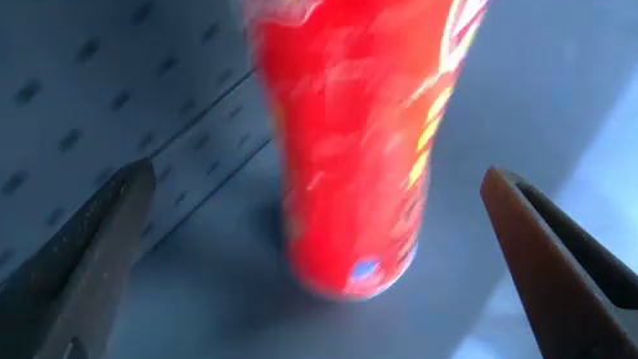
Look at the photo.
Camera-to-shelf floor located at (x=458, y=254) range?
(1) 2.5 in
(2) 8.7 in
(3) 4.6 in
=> 2
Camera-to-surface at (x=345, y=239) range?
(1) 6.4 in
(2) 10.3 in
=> 1
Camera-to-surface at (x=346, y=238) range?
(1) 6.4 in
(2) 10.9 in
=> 1
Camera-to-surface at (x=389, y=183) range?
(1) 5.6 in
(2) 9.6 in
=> 1
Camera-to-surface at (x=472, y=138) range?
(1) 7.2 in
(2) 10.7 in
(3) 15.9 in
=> 2
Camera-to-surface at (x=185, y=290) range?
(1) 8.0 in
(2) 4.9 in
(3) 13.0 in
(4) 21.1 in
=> 1
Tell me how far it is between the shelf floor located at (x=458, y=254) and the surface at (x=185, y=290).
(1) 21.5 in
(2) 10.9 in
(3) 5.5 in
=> 3
